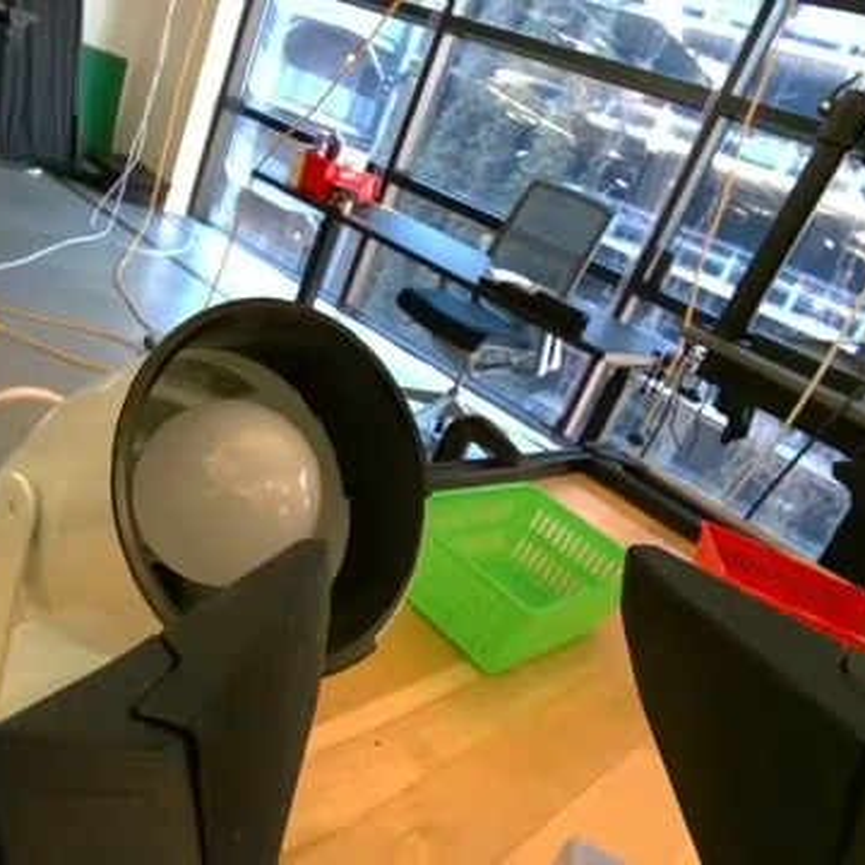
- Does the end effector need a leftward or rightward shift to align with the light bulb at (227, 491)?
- Left
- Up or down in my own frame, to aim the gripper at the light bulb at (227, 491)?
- Down
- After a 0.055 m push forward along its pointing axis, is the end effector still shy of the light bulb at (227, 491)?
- Yes
